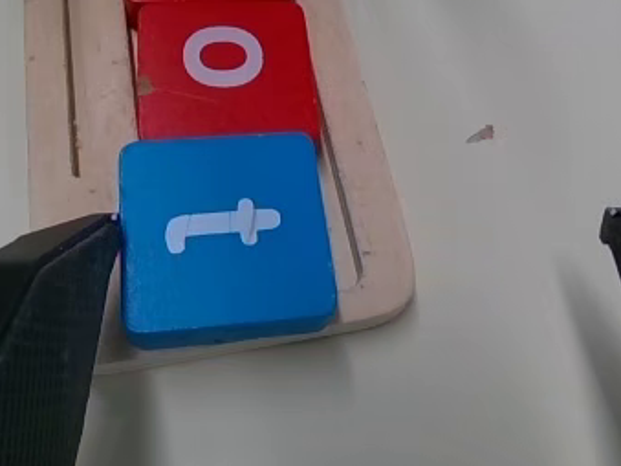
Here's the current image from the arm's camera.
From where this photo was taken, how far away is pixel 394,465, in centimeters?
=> Close to 11.7 cm.
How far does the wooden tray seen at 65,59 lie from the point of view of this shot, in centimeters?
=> Depth: 13.3 cm.
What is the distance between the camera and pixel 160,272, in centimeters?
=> The depth is 10.6 cm.
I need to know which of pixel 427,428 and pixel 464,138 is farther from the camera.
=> Pixel 464,138 is more distant.
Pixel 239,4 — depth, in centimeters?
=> Estimated at 13.3 cm.
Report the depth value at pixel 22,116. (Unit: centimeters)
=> Maybe 13.1 cm.
